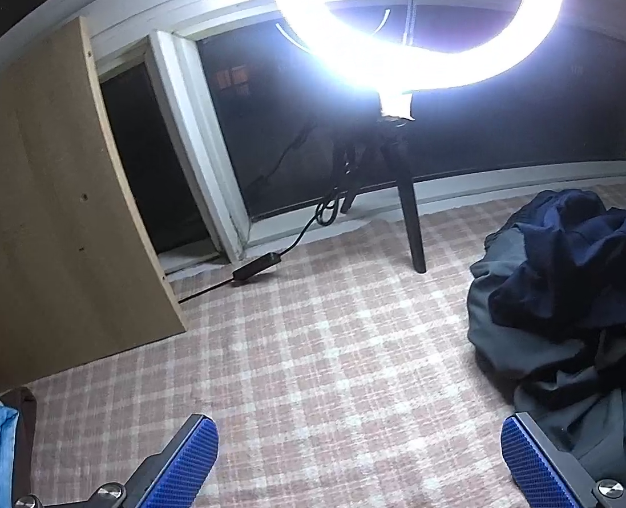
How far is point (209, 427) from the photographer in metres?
0.10

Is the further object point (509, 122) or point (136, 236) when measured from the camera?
point (509, 122)

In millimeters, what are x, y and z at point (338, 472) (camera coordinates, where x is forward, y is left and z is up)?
(259, -17, -186)

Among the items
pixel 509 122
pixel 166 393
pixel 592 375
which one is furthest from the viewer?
pixel 509 122

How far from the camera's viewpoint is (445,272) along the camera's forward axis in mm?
416

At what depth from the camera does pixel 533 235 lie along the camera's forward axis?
0.842ft

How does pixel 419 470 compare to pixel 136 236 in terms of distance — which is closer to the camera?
pixel 419 470

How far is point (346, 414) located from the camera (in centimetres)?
30.2

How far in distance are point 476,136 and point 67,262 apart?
623 mm

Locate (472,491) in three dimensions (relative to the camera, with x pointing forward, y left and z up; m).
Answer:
(0.217, -0.128, -0.193)

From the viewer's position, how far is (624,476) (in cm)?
15.1

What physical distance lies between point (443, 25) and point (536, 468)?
41.3 cm

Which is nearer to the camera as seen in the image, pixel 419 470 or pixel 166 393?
pixel 419 470

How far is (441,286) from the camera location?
399 mm

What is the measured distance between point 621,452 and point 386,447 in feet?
0.69

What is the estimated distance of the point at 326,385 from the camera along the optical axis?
0.33m

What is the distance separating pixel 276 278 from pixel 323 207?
13.6cm

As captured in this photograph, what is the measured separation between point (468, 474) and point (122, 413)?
377 mm

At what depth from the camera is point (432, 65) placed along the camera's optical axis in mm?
286

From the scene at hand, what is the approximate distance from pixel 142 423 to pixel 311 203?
385 millimetres

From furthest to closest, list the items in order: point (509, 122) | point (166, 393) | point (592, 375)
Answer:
point (509, 122) → point (166, 393) → point (592, 375)

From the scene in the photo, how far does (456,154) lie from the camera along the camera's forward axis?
1.770 feet

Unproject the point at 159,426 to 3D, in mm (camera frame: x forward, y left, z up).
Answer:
(323, 174, -178)
